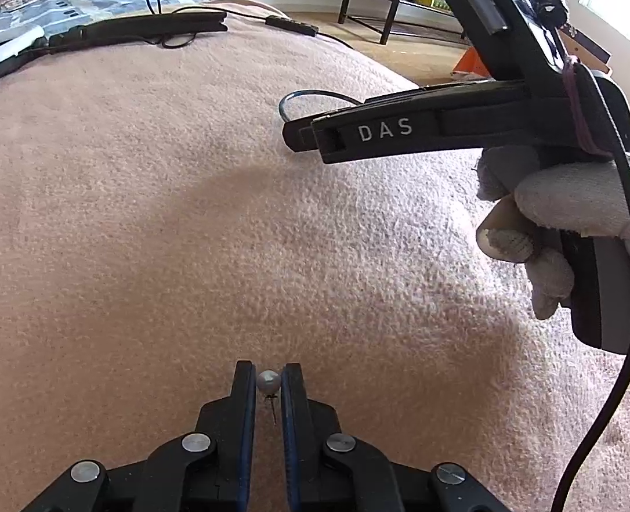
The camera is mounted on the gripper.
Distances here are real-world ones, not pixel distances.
The vector from the spot at pixel 190,66 to the spot at pixel 278,108 has a length of 4.3 inches.
The vector from the spot at pixel 363,293 to the spot at pixel 507,361 has a length of 3.4 inches.
The vector from the spot at pixel 350,168 to the spot at pixel 341,191 has a length of 1.0 inches.
Looking through the camera, the spot at pixel 341,191 is about 8.0 inches away.
From where the picture was taken, the spot at pixel 363,293 is about 6.4 inches away.
From the lens, the spot at pixel 350,168 is about 8.6 inches away.
